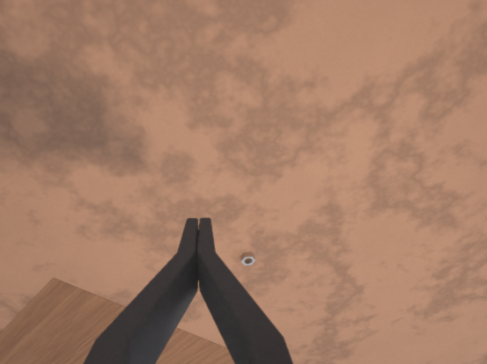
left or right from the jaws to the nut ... Right
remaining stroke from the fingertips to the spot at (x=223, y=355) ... 14 cm
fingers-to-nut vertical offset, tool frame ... Down 9 cm
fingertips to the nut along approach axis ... 11 cm
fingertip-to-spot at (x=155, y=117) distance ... 9 cm
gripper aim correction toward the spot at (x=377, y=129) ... Right 11 cm / up 2 cm
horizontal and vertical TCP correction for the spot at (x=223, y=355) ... Right 2 cm / down 23 cm
